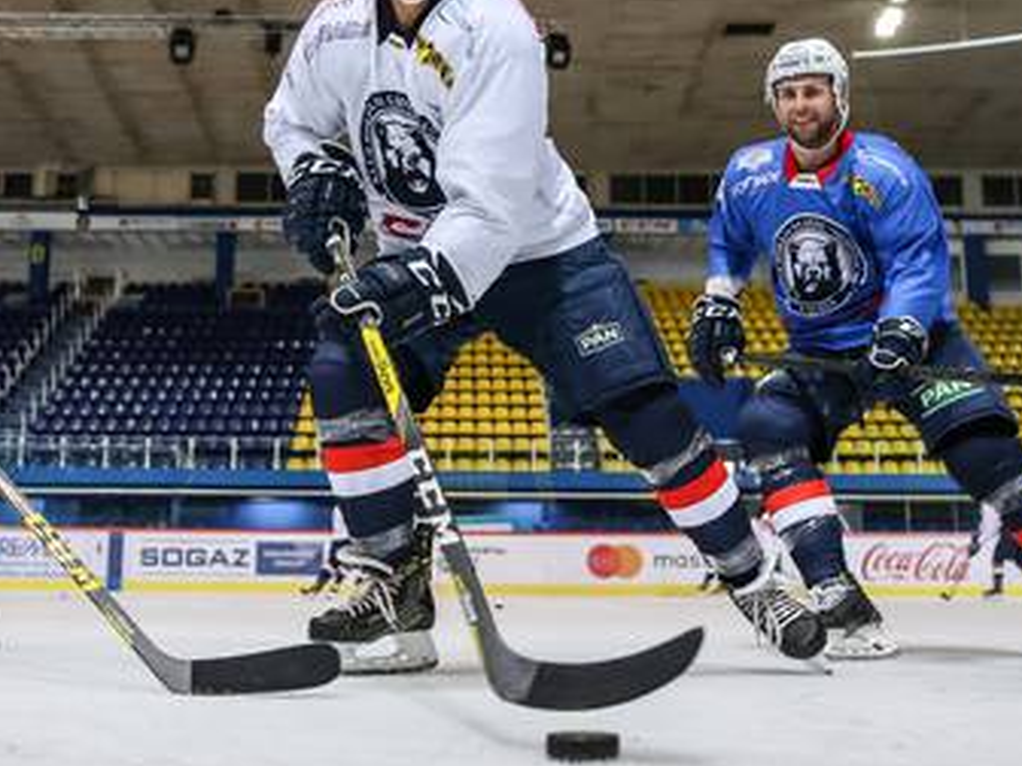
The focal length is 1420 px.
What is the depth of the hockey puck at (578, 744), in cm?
198.8
